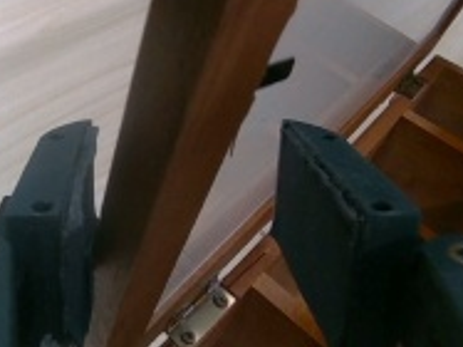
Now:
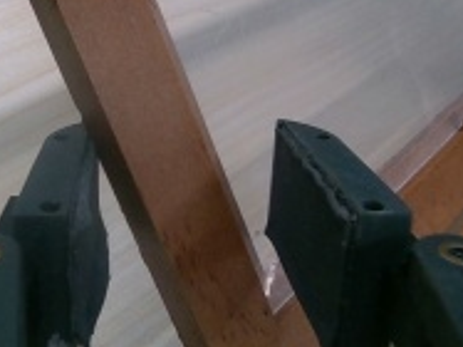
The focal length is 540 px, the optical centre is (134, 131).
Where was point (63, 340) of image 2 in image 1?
on the gripper
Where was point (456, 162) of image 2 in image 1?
hidden
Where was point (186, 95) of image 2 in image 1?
hidden
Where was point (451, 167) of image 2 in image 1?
hidden
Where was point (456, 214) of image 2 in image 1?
hidden
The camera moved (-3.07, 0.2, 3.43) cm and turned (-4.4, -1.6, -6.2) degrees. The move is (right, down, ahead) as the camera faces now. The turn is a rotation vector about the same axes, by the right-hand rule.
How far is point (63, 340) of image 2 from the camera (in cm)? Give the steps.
In image 1: it moves with the camera, so can't triangulate
Depth ≈ 7.7 cm
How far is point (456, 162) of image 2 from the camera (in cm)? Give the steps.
In image 1: hidden, so can't triangulate
Depth ≈ 16.3 cm
